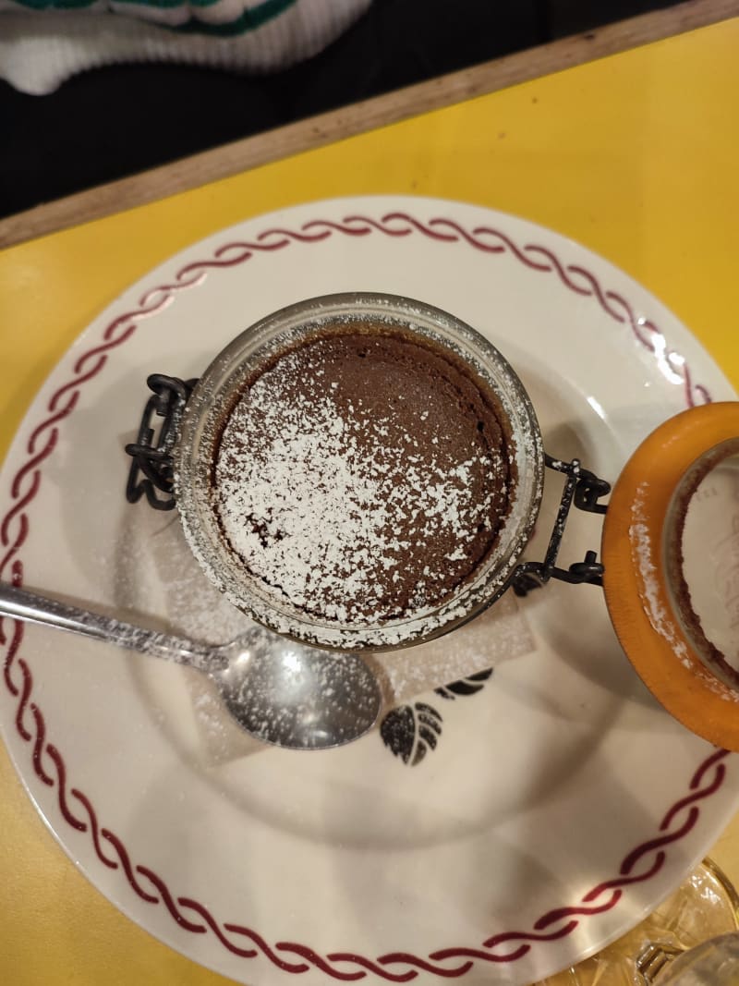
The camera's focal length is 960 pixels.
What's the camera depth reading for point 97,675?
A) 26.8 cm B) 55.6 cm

A)

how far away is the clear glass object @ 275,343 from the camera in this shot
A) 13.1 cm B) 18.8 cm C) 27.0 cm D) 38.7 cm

C)

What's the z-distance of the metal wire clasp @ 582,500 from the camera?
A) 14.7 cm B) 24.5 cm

B)

